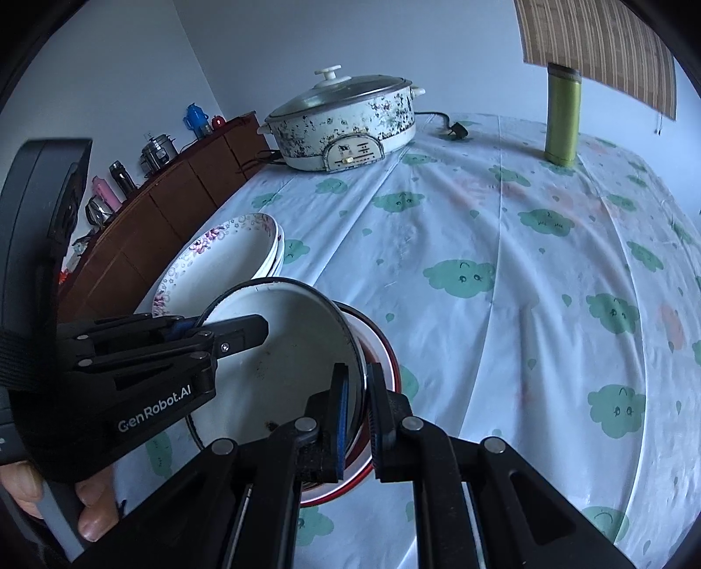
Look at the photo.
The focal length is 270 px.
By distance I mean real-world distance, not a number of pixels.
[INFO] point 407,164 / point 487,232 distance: 0.201 metres
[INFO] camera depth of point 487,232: 0.254 metres
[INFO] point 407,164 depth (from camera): 0.384 metres
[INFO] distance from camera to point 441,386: 0.178 metres
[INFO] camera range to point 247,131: 1.884 metres
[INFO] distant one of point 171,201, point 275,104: Point 275,104
